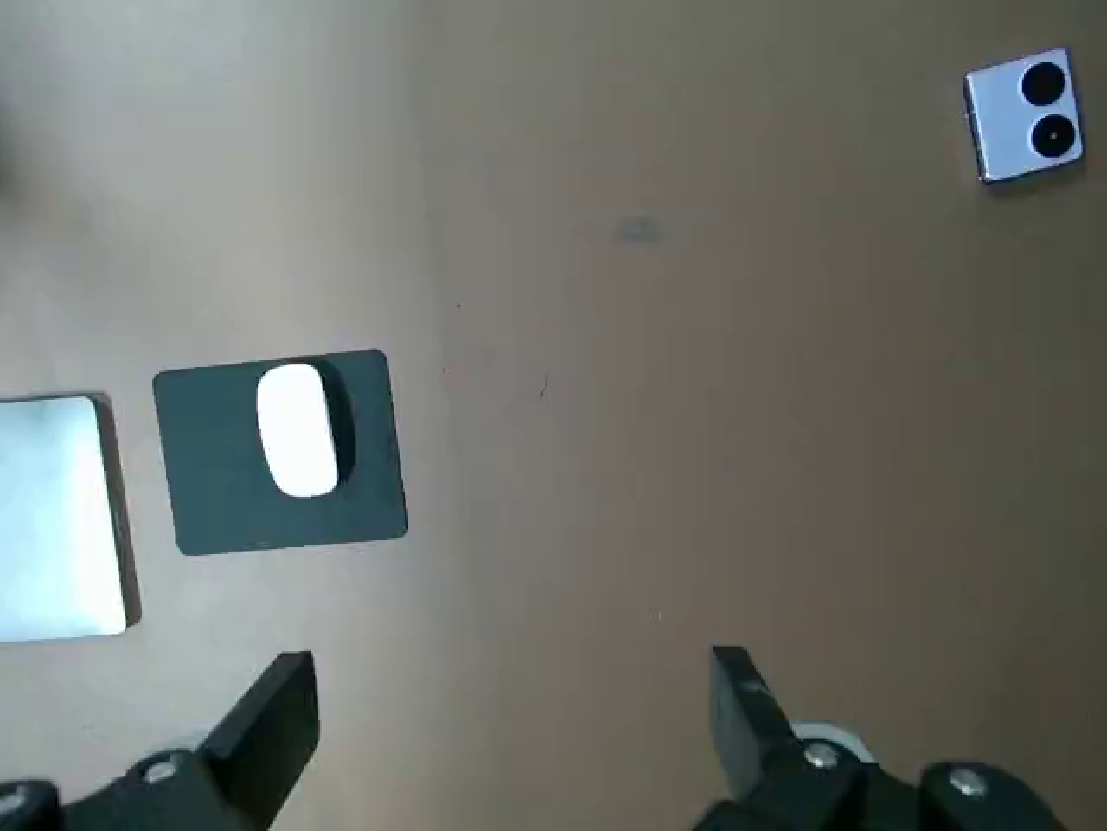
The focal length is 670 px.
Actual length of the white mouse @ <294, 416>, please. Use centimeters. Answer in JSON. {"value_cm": 11.3}
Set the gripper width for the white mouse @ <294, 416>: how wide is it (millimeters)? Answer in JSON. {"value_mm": 60}
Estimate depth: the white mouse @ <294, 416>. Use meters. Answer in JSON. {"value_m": 0.564}
